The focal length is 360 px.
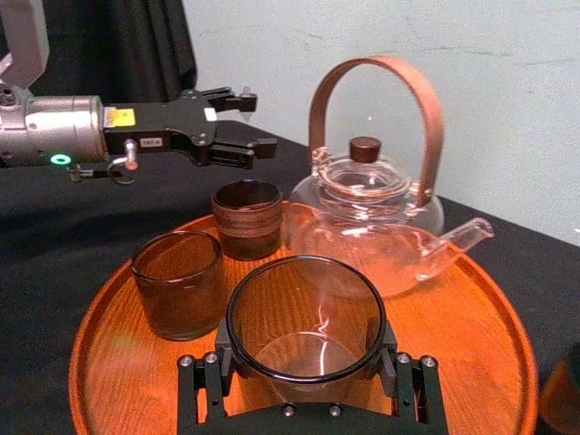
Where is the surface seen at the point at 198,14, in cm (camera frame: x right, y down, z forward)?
(-21.7, -48.3, 81.7)

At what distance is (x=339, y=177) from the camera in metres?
0.296

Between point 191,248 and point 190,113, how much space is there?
5.00 inches

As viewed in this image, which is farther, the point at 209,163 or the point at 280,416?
the point at 209,163

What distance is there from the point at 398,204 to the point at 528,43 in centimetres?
23.9

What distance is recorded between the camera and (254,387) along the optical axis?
0.158 metres

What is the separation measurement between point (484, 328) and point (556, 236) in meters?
0.197

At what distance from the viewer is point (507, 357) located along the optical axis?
246 millimetres

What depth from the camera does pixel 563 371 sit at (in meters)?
0.181

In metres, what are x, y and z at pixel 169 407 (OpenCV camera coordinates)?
(-0.077, 0.116, 0.223)

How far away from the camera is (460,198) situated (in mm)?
461

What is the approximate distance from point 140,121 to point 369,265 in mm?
230

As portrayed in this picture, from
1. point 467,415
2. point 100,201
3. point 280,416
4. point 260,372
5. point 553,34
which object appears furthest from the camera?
point 100,201

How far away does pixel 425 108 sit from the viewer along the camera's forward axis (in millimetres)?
233

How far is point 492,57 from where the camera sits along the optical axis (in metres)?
0.382

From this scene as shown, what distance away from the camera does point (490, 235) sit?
0.240m

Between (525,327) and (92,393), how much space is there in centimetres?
31.5

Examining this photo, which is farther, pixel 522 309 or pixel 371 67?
pixel 371 67

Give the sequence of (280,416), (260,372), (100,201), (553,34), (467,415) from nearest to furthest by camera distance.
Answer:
1. (280,416)
2. (260,372)
3. (467,415)
4. (553,34)
5. (100,201)

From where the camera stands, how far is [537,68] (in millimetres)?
354

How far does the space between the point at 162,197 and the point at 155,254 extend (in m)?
0.227

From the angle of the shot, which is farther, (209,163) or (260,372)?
(209,163)

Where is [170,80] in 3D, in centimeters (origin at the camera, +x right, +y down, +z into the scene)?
(-30.4, -35.9, 89.1)
